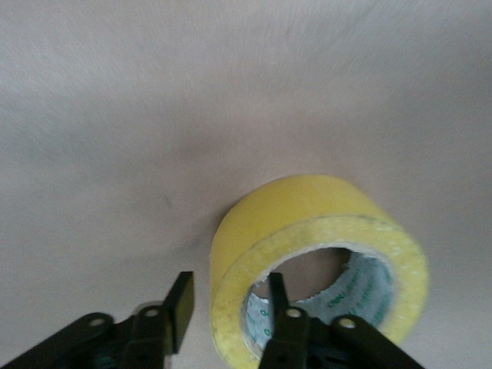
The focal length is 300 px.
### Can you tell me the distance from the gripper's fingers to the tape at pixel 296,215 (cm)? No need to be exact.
7 cm

